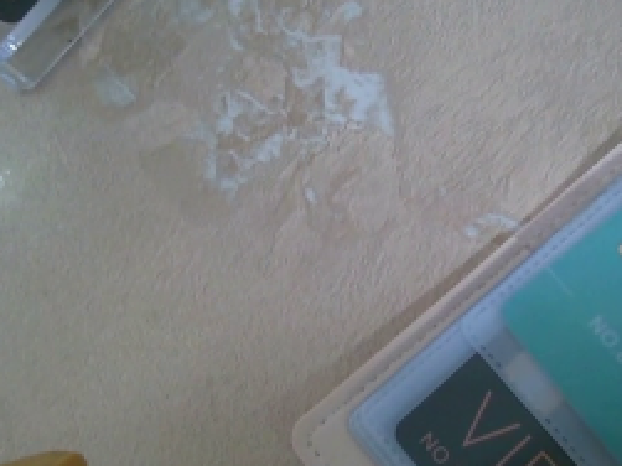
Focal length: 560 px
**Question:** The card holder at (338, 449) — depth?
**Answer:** around 110 mm

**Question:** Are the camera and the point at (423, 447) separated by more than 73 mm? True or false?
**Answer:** true

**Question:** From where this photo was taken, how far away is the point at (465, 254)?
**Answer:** around 109 mm

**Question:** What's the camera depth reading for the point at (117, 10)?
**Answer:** around 133 mm

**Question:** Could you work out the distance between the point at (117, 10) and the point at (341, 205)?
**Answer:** around 68 mm

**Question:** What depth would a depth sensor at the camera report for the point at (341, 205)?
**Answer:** around 116 mm

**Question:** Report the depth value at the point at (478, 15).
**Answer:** around 115 mm

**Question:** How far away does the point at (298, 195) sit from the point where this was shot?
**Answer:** around 118 mm

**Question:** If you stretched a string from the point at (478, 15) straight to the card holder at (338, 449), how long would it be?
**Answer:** around 93 mm

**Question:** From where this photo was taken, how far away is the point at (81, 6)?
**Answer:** around 134 mm

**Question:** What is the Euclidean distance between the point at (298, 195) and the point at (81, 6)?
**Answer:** around 67 mm

